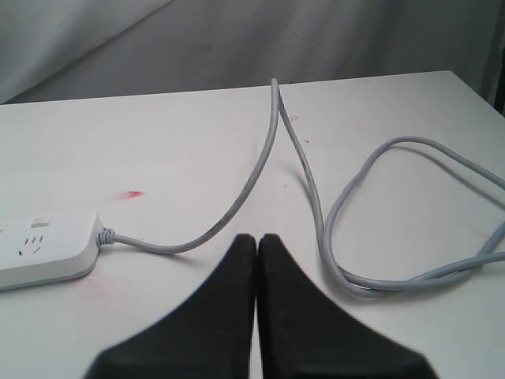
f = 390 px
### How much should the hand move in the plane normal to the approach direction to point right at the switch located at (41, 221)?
7.8 inches to the left, 3.8 inches down.

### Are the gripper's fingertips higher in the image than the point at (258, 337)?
Yes.

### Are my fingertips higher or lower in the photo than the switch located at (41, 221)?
Lower.

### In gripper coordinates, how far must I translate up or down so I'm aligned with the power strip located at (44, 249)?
4.2 inches down.

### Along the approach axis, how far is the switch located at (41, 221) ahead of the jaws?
9.1 inches.

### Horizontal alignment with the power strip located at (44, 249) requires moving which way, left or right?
Left.

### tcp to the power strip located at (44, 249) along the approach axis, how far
7.7 inches.

